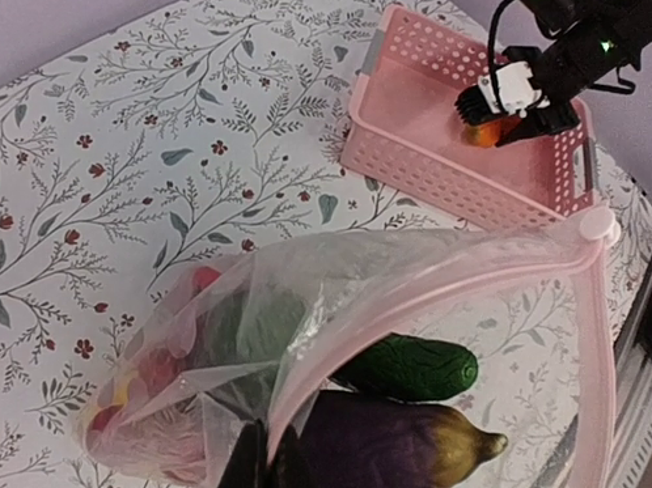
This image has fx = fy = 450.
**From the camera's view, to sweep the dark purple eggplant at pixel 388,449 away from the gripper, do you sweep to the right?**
yes

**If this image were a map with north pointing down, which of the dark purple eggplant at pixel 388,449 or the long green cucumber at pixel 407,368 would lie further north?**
the dark purple eggplant

